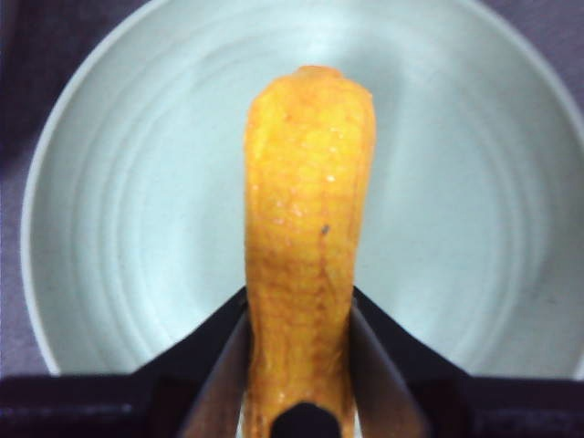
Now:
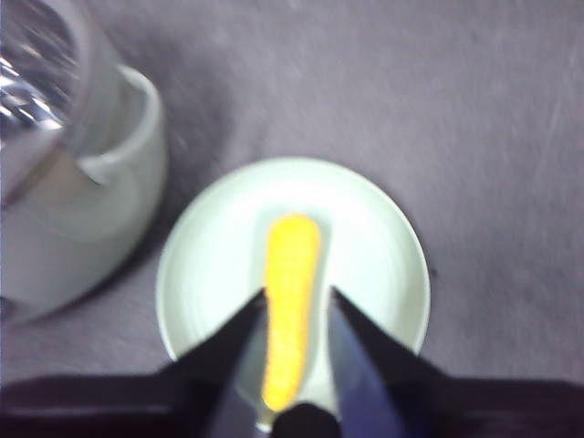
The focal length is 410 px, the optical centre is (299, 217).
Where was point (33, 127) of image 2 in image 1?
out of view
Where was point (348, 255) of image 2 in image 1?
[430, 182]
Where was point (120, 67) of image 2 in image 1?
out of view
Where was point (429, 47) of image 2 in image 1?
out of view
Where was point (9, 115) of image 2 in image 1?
out of view
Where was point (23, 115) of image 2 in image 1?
out of view
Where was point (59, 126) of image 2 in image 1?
out of view
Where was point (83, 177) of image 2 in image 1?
out of view
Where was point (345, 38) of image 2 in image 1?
out of view
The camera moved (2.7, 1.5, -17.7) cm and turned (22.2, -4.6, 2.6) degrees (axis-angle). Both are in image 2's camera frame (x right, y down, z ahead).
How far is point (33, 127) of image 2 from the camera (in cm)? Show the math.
Match in image 1: out of view, so can't triangulate
Depth ≈ 34.2 cm
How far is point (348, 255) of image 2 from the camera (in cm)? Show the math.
Match in image 1: (430, 182)
Lens distortion: small
Corrected for the turn = (430, 182) rotated by (-22.2, 4.6, -2.6) degrees = (476, 339)
Parallax in x = 476 − 348 = 128 px
Pixels from centre = 476 − 299 = 177 px
Depth = (focal length × move right − pixels from centre × move ahead) ÷ parallax = (410 × 2.7 − 177 × (-17.7)) ÷ 128 = (1107 − (-3132.9)) ÷ 128 = 4239.9 ÷ 128 = 33.1 cm
